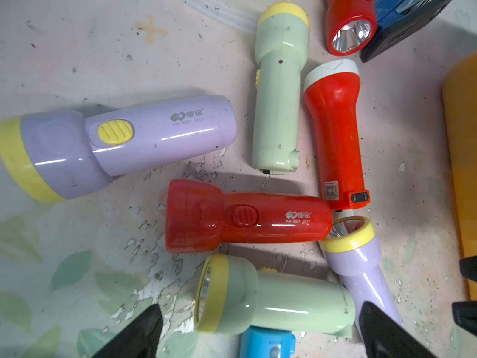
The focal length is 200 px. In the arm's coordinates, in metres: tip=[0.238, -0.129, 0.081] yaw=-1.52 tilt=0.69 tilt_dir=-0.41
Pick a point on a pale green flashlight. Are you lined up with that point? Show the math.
Pale green flashlight: at (274, 300)
Spot straight below the gripper: (243, 286)
Gap right in the picture ≈ 0.023 m
Gap up in the picture ≈ -0.013 m
Picture right, in the arm's axes = (cos(yaw), sin(yaw)) = (cos(-1.52), sin(-1.52)) = (0.051, -0.999)
Picture up, in the arm's axes = (-sin(yaw), cos(yaw)) = (0.999, 0.051)
Move = gap right × picture right + gap up × picture up = 0.023 × (0.051, -0.999) + (-0.013) × (0.999, 0.051) = (-0.012, -0.024) m
New position = tip + move = (0.238, -0.129) + (-0.012, -0.024) = (0.226, -0.153) m
Distance to move = √((-0.012)² + (-0.024)²) = 0.027 m
Lined up (within 0.02 m)? 0.027 ≥ 0.02, so no
